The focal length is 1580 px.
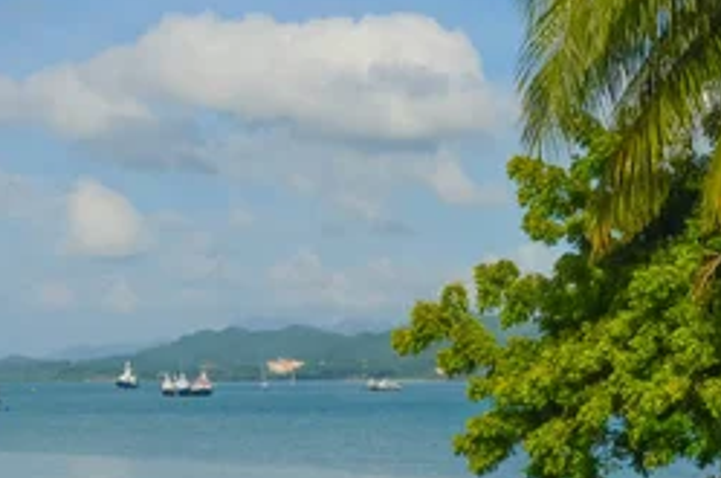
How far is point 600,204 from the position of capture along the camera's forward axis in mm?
21956

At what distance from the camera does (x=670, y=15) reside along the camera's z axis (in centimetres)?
2081

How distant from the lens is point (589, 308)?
22.6 meters

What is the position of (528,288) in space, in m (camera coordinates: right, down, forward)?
(2.43, 0.73, 23.19)

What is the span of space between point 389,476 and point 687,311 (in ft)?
196

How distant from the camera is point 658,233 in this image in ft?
75.0

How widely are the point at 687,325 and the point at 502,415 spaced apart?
10.7 feet

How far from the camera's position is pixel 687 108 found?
20.9 meters

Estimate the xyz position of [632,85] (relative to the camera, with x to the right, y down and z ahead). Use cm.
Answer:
(361, -203, 2156)

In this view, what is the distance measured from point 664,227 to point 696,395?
3376 mm

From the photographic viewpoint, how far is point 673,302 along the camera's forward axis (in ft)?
67.3

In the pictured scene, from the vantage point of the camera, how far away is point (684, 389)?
1974 cm

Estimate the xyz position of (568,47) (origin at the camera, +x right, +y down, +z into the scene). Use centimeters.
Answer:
(262, -240, 2040)

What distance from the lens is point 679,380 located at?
64.3 ft

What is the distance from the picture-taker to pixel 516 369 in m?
22.3
